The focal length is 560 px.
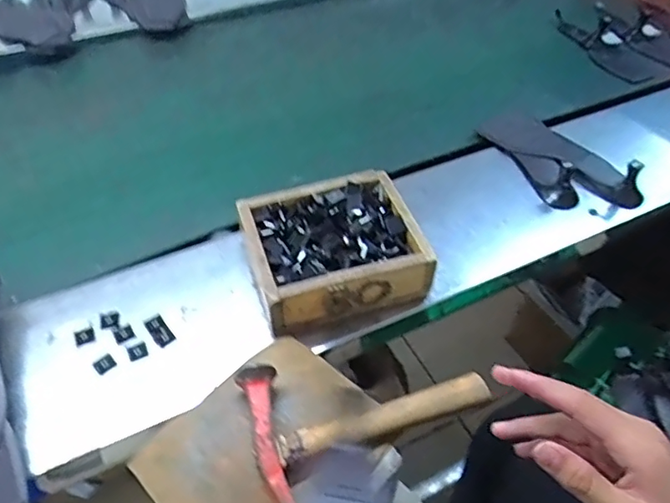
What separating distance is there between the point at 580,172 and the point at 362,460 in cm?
49.7

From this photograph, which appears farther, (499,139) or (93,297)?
(499,139)

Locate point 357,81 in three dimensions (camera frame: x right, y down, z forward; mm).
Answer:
(38, -289, 951)

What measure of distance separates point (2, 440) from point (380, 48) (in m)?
0.828

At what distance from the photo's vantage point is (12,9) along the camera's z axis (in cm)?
107.1

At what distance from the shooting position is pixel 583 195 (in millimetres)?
725

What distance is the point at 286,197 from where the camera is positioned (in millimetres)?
620

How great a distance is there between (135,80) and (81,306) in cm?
56.2

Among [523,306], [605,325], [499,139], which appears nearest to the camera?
[499,139]

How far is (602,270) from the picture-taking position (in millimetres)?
875

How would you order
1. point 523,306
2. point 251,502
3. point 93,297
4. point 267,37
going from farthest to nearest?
point 523,306 > point 267,37 > point 93,297 > point 251,502

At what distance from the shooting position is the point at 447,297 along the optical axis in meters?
0.629

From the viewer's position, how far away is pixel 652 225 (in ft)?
2.582

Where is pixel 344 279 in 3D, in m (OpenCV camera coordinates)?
(0.009, 0.027, 0.545)

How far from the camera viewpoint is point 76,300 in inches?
23.96

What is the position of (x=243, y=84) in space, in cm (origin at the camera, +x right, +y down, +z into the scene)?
(-16.6, -30.2, 101.2)

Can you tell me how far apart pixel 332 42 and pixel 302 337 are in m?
0.628

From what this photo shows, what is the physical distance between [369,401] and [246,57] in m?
0.749

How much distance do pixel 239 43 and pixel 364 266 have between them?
2.186 feet

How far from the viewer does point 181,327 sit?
0.582 meters

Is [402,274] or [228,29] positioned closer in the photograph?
[402,274]

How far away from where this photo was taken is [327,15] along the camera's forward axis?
3.496 ft

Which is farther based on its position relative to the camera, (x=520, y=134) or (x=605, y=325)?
(x=605, y=325)
